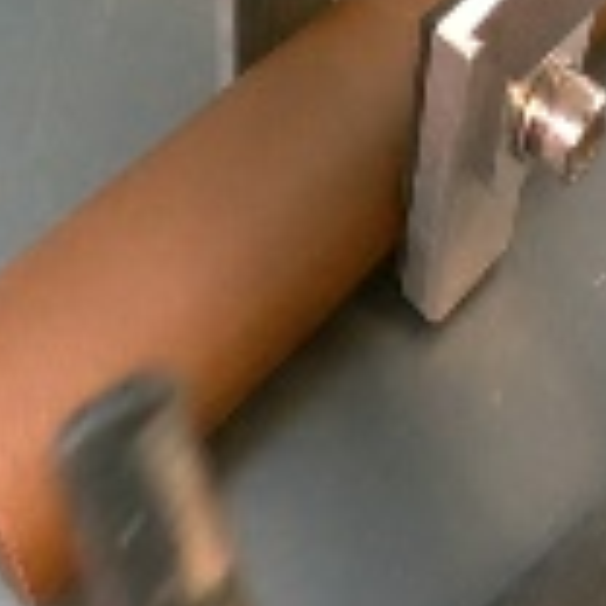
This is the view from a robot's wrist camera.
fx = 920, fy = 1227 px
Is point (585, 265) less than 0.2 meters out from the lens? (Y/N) Y.
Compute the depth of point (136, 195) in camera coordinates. Point (136, 195) lies at roughly 0.131 meters from the camera.
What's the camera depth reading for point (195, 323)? From the viewpoint of this photo, point (195, 323) is 0.125 meters away.
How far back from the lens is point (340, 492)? The camera depth at point (340, 492) is 0.127 meters.
